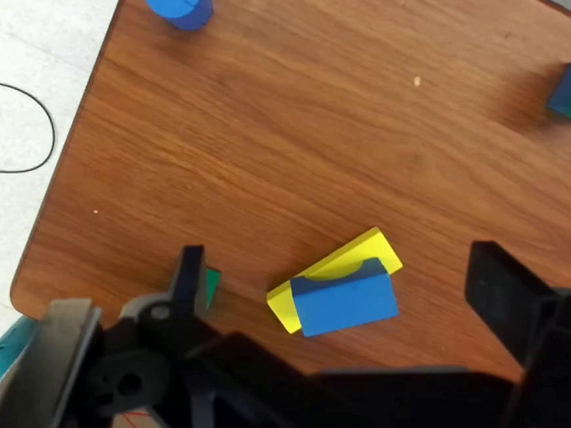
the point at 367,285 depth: 29.7 centimetres.
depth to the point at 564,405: 8.2 centimetres.
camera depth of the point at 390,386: 9.4 centimetres.
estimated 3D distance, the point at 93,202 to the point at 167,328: 25.2 centimetres.
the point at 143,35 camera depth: 30.3 centimetres.
